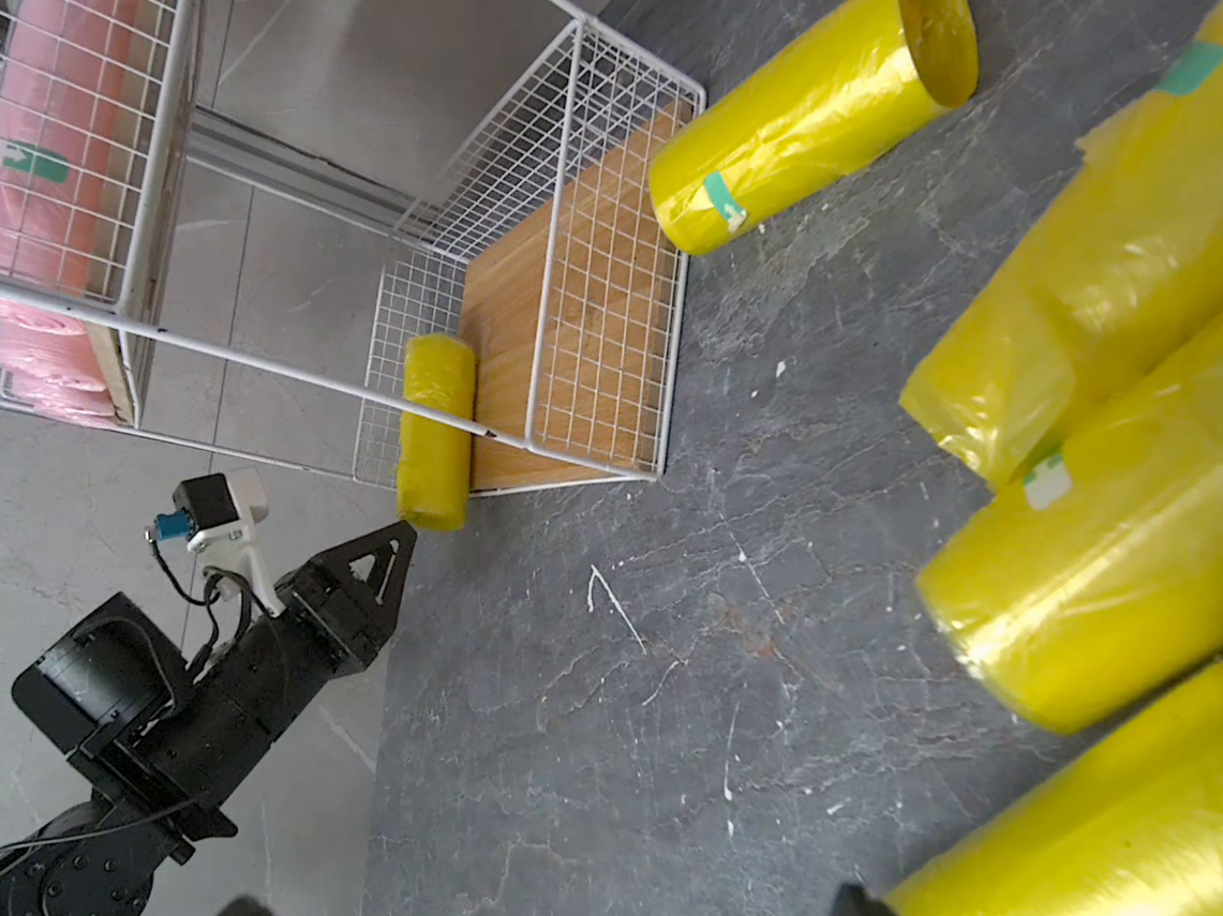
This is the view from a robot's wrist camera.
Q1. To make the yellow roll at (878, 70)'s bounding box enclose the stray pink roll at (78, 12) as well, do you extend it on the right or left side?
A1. Left.

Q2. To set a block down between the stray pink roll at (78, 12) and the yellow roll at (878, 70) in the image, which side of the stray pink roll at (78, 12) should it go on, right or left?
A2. Right.

